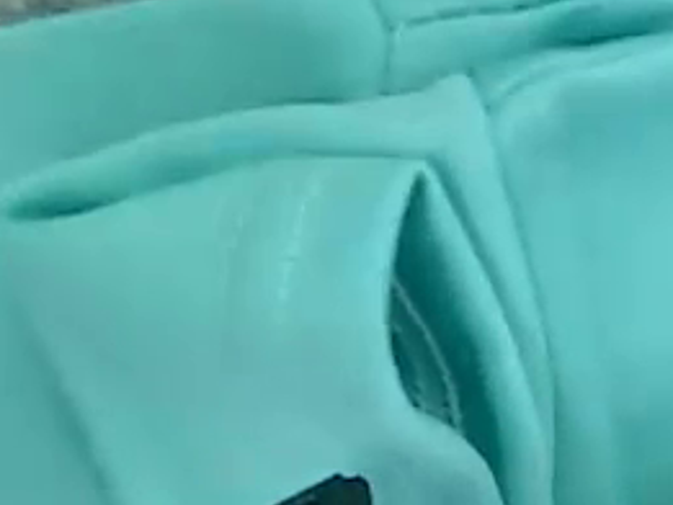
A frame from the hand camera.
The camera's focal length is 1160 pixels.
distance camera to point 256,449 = 136 millimetres.
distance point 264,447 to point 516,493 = 31 millimetres.
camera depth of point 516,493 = 138 millimetres.
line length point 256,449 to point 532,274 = 38 millimetres.
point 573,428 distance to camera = 139 millimetres.
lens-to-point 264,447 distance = 135 millimetres.
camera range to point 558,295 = 133 millimetres.
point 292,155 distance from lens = 132 millimetres.
